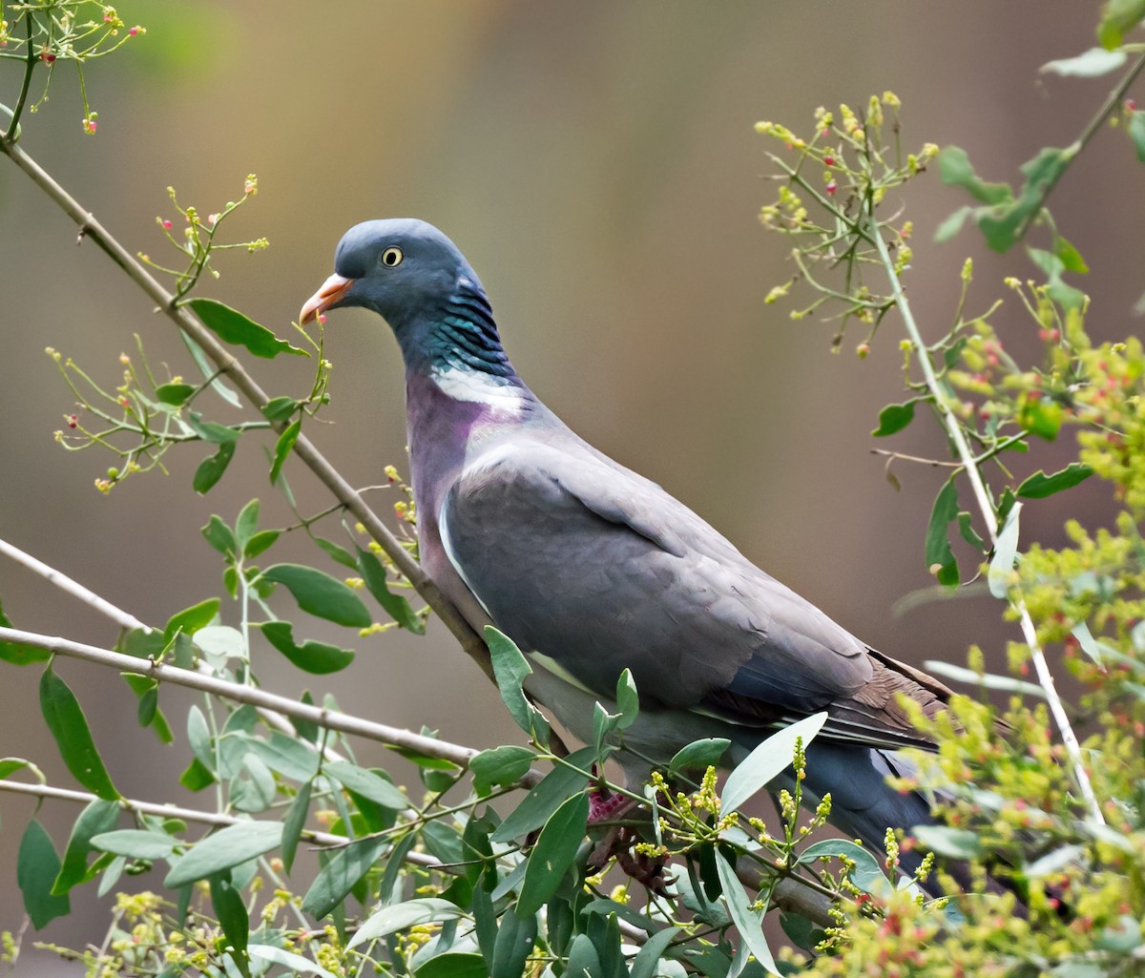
### Depth to the pigeon, please.
80.6 cm

### Tell me the distance between the pigeon at column 612, row 558 and the green leaf at column 73, row 736.
24.1 cm

### Kindly provide the distance between point column 1051, row 626 and point column 854, row 726.
30.2 cm

### What's the 3D distance point column 462, row 413 to point column 507, row 507?
7.4 cm

### How far is the green leaf at column 73, row 736 from me, looking through this camera?
68.9 cm

### Looking at this photo, what's the depth of point column 507, row 507?
82.3 cm

### Point column 1051, row 626 further away than point column 854, row 726? Answer yes or no.
no

### Find the distance between point column 462, row 413 and the camera.
87.8 cm

